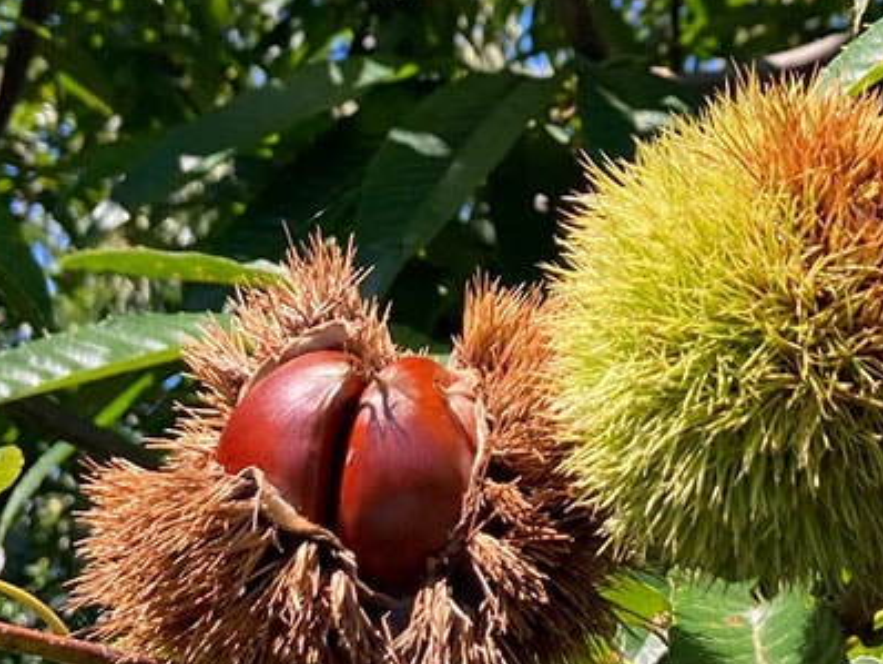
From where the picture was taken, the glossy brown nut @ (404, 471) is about 0.310m away.
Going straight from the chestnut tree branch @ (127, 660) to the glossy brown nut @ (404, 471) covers 0.045m.
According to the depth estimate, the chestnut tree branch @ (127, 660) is 0.324m from the camera.
